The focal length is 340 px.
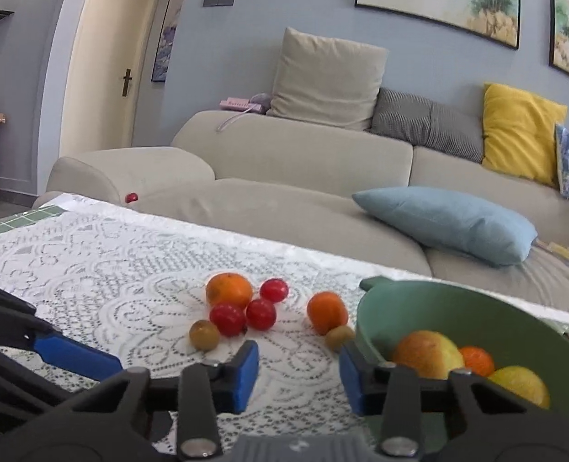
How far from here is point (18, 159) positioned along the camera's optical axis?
6.304ft

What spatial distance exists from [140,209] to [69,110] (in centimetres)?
203.7

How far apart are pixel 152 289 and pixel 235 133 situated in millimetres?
1118

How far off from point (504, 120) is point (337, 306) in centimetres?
134.9

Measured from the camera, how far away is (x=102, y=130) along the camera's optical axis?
253.2 cm

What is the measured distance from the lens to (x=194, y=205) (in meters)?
0.775

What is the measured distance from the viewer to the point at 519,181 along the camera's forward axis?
117.6cm

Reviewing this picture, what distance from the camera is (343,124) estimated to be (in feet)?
4.456

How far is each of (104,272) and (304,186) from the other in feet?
3.261

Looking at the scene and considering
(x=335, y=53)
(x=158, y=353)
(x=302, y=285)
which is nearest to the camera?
(x=158, y=353)

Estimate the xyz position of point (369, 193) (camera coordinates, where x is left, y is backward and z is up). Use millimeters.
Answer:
(-215, -850, 97)

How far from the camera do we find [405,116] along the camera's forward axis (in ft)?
4.250

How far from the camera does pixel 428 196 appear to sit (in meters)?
0.793

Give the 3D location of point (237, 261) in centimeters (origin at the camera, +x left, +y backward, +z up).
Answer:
(6.8, -49.4, -4.4)

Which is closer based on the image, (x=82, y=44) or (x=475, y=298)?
(x=475, y=298)

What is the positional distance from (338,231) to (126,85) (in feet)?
9.206

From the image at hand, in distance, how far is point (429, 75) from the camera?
52.34 inches

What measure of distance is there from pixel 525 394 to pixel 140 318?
0.335 meters

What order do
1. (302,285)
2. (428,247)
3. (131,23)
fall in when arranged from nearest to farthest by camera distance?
1. (302,285)
2. (428,247)
3. (131,23)

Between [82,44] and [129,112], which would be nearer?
[82,44]

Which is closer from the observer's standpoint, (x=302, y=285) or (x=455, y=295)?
(x=455, y=295)

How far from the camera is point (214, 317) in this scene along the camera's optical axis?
301mm

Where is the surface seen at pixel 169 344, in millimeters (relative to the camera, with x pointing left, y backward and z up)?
(102, -277, -97)
